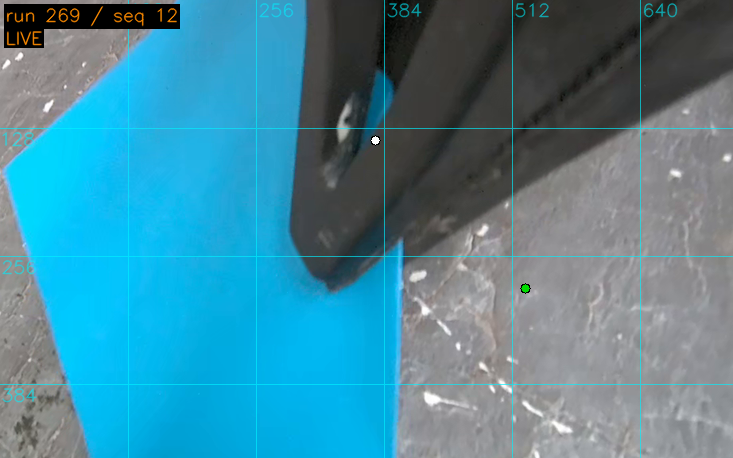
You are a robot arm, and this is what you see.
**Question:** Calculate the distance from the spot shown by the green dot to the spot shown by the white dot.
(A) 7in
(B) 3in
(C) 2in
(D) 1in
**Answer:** B

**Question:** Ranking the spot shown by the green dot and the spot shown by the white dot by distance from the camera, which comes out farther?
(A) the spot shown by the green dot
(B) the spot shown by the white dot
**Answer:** A

